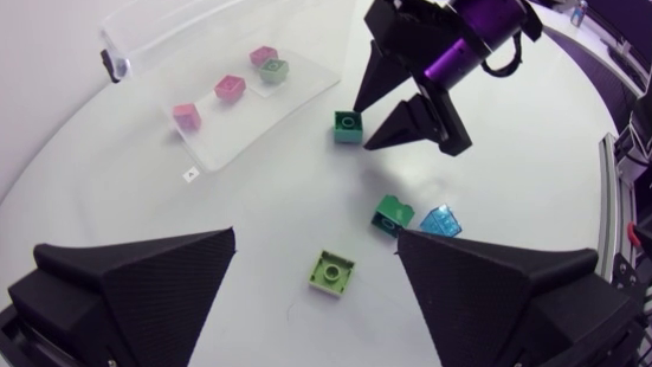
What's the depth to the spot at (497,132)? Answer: Maybe 32.2 cm.
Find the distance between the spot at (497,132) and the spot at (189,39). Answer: It comes to 38.2 cm.
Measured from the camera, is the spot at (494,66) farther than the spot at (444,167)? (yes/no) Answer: Yes
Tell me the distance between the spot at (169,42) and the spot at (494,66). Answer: roughly 52.6 cm
